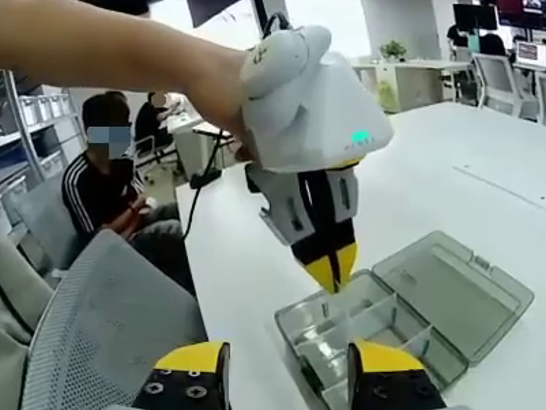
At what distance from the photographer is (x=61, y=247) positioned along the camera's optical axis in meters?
0.935

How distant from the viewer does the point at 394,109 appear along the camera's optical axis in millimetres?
3693

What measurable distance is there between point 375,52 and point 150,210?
195.21 inches

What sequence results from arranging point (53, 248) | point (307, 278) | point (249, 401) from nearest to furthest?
point (249, 401), point (307, 278), point (53, 248)

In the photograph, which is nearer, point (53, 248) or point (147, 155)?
point (53, 248)

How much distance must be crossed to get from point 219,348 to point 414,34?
6.226 meters

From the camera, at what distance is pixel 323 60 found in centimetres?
13.0

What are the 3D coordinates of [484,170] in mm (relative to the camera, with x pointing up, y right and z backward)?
(80, 467, -510)

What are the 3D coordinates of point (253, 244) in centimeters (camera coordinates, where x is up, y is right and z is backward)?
(-6.7, -3.2, -48.2)

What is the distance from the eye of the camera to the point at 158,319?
0.311 m

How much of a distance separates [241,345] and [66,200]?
1.020 meters

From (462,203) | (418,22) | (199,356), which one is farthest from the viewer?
(418,22)

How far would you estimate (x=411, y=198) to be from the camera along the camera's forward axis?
1.604 ft

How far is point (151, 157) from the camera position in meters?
3.491

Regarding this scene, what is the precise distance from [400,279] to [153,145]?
11.991 feet

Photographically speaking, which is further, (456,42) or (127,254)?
(456,42)

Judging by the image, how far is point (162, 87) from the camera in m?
0.209

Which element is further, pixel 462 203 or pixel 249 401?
pixel 462 203

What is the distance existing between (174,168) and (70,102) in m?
1.744

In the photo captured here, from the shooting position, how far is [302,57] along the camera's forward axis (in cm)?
11.8

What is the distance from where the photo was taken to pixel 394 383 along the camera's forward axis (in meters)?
0.070

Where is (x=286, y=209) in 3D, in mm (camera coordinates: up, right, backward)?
(-3, 10, -206)

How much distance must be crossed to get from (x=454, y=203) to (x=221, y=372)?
19.57 inches
